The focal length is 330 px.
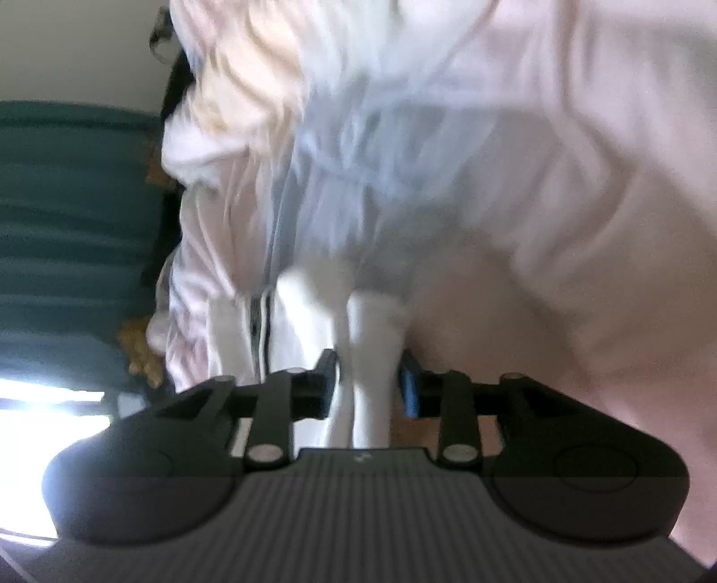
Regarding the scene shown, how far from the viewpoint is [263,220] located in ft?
1.158

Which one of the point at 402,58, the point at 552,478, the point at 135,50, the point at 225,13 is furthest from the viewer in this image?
the point at 135,50

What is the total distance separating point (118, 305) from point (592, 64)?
172.5cm

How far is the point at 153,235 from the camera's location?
142.7 centimetres

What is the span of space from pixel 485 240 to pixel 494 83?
0.084 meters

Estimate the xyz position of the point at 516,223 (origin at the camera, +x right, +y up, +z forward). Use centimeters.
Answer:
(6.5, 2.5, 13.1)

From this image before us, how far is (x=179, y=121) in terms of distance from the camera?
0.464 metres

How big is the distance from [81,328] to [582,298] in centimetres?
171.1

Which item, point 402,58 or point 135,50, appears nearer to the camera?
point 402,58

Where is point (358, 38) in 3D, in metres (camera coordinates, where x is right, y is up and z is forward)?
(-0.004, 0.180, 0.202)

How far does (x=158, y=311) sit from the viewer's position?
1.014m

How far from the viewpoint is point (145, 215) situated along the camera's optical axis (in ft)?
4.630

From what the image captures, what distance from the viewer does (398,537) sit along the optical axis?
3.7 centimetres

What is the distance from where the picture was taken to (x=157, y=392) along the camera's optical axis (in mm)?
1081

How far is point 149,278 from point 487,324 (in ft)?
4.847

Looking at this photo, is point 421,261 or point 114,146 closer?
point 421,261

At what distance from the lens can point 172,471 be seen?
0.046m

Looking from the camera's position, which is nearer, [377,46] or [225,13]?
[377,46]

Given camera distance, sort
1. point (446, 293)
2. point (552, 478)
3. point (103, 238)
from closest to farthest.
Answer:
point (552, 478), point (446, 293), point (103, 238)

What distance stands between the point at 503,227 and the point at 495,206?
1.1 centimetres

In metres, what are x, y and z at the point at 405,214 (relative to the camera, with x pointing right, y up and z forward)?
(0.024, 0.039, 0.193)

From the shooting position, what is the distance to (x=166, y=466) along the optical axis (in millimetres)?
47

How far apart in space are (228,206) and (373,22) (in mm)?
300
